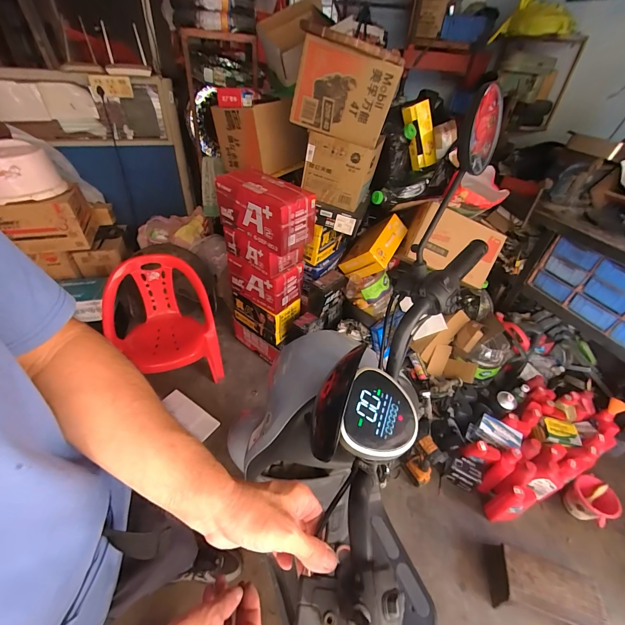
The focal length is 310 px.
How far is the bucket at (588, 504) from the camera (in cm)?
128.2
